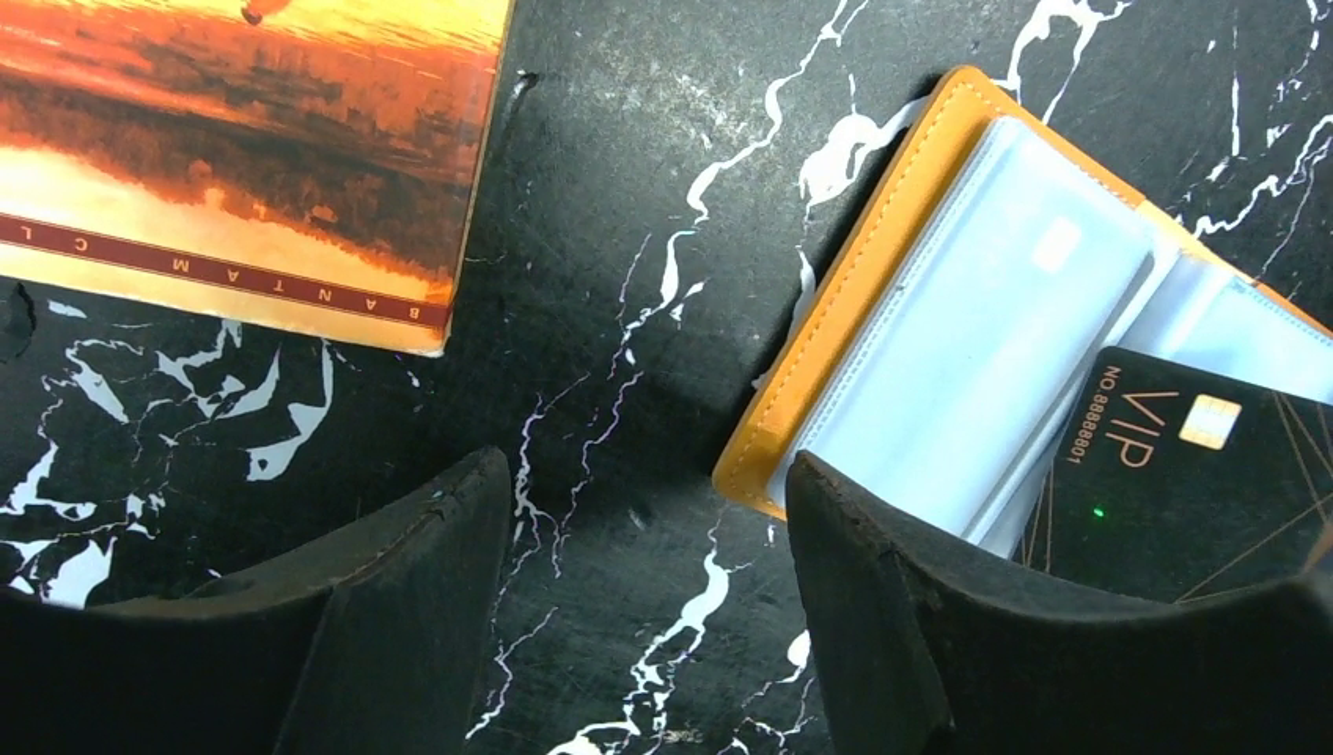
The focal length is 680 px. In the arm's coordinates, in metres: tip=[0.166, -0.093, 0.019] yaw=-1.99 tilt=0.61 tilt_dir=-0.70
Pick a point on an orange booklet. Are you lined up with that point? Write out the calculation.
Orange booklet: pixel (242, 140)
Going straight down, the gripper lands at: (638, 453)
Error right in the picture ≈ -0.066 m
Error up in the picture ≈ 0.066 m
Picture right, in the arm's axes = (cos(yaw), sin(yaw)) = (cos(-1.99), sin(-1.99)) = (-0.407, -0.913)
Picture up, in the arm's axes = (-sin(yaw), cos(yaw)) = (0.913, -0.407)
Move = error right × picture right + error up × picture up = -0.066 × (-0.407, -0.913) + 0.066 × (0.913, -0.407) = (0.087, 0.033) m
Target = tip + move = (0.166, -0.093) + (0.087, 0.033) = (0.253, -0.060) m
Length of the move = √(0.087² + 0.033²) = 0.093 m
Lined up (within 0.02 m)? 0.093 ≥ 0.02, so no
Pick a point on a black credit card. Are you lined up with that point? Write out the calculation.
Black credit card: pixel (1182, 511)
Going straight down, the gripper lands at: (638, 453)
Error right in the picture ≈ 0.121 m
Error up in the picture ≈ -0.011 m
Picture right, in the arm's axes = (cos(yaw), sin(yaw)) = (cos(-1.99), sin(-1.99)) = (-0.407, -0.913)
Picture up, in the arm's axes = (-sin(yaw), cos(yaw)) = (0.913, -0.407)
Move = error right × picture right + error up × picture up = 0.121 × (-0.407, -0.913) + (-0.011) × (0.913, -0.407) = (-0.059, -0.106) m
Target = tip + move = (0.166, -0.093) + (-0.059, -0.106) = (0.107, -0.199) m
Length of the move = √((-0.059)² + (-0.106)²) = 0.121 m
Lined up (within 0.02 m)? 0.121 ≥ 0.02, so no
